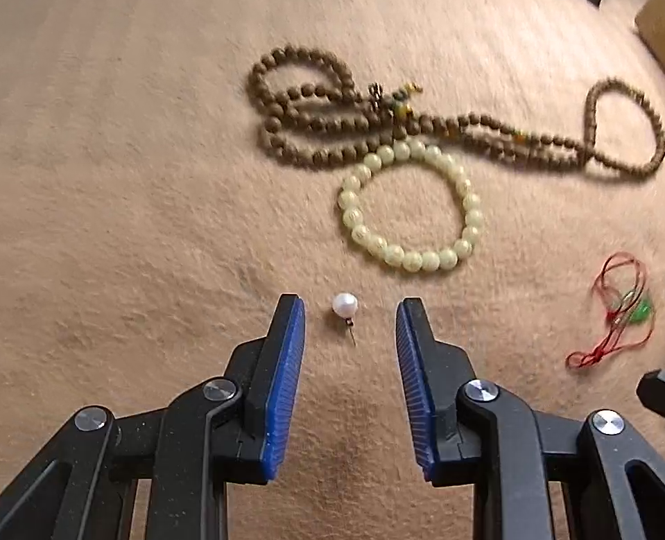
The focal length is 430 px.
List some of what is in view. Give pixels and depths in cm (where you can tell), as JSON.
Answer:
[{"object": "long brown bead necklace", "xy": [320, 159]}, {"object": "small pearl earring", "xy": [346, 303], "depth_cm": 15.2}, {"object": "cream bead bracelet", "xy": [349, 203]}]

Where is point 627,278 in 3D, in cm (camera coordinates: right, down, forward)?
(14.5, 1.0, 17.6)

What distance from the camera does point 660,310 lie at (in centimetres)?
17.4

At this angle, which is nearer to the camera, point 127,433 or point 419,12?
point 127,433

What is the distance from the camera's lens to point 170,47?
0.182 m

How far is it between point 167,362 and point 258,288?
4.3 cm

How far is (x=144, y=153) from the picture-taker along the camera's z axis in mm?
164

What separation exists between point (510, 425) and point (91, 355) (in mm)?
138

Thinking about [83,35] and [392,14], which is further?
[392,14]

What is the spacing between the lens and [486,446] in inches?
2.68

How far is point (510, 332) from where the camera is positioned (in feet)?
0.533

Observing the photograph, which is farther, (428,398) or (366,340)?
(366,340)

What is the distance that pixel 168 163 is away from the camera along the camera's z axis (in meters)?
0.164

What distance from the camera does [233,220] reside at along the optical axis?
161 millimetres

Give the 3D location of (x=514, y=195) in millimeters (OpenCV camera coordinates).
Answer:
(84, -33, 182)

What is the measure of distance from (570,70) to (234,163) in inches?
8.39

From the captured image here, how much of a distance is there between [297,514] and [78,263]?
12.3 centimetres

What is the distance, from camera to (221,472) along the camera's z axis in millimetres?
70
